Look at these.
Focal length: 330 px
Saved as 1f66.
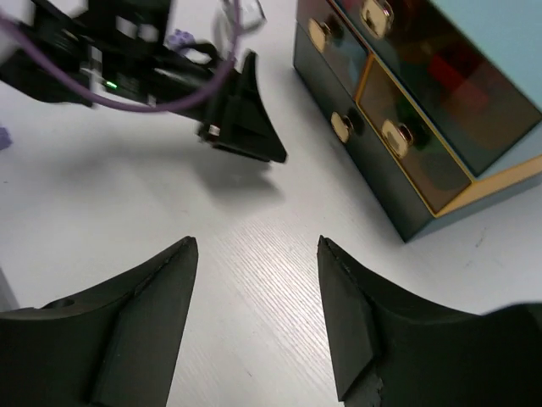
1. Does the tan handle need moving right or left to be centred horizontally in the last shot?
Left.
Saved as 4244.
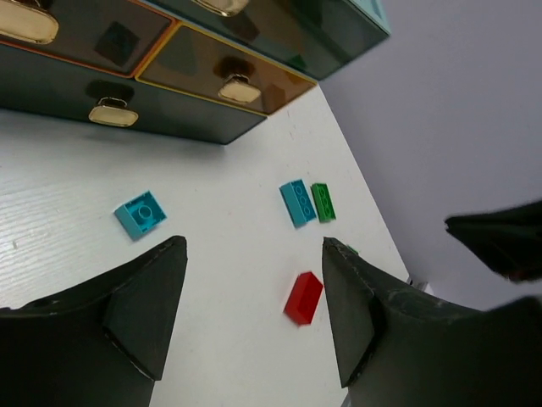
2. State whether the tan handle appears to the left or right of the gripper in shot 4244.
Left.
